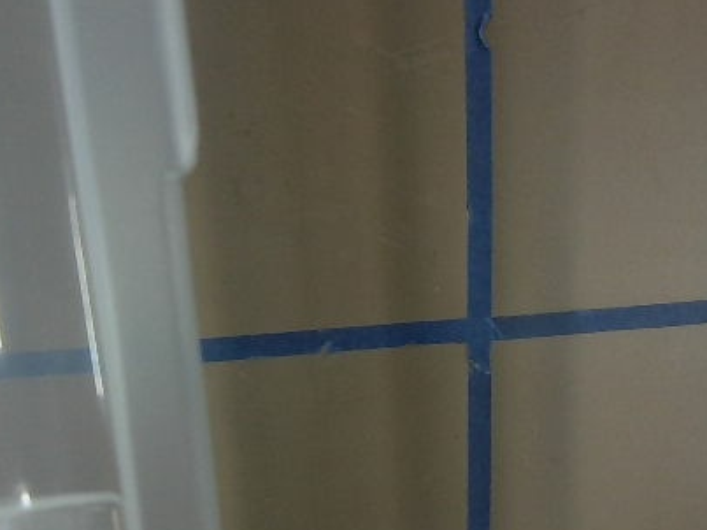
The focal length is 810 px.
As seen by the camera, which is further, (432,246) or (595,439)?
(595,439)

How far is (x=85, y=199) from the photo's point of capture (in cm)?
29.7

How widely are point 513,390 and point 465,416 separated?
2.2 centimetres

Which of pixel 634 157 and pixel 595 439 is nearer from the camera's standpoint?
pixel 634 157

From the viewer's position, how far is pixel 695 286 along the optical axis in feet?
1.100

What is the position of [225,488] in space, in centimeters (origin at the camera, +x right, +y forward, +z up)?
(-5.3, 32.9, -9.2)

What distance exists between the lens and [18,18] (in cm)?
28.1

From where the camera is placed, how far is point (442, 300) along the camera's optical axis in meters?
0.323

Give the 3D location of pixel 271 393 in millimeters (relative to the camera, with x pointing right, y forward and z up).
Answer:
(-33, 322, -52)

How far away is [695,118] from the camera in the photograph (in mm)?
319

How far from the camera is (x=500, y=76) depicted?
307mm

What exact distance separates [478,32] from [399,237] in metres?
0.081

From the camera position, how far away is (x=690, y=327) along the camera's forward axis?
33.9 centimetres

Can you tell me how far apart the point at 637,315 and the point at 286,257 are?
146 mm

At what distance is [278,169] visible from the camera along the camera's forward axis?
0.997ft

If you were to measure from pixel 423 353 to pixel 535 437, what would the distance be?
0.206 ft

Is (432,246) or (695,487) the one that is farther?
(695,487)

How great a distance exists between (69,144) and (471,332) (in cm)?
16.9

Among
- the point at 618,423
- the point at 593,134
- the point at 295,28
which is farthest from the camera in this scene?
the point at 618,423

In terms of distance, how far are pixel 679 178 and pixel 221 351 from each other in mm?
193

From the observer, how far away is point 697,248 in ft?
1.088

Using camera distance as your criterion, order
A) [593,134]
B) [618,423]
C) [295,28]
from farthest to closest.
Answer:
1. [618,423]
2. [593,134]
3. [295,28]

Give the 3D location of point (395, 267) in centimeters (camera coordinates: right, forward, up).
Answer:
(1.6, 31.8, -0.1)
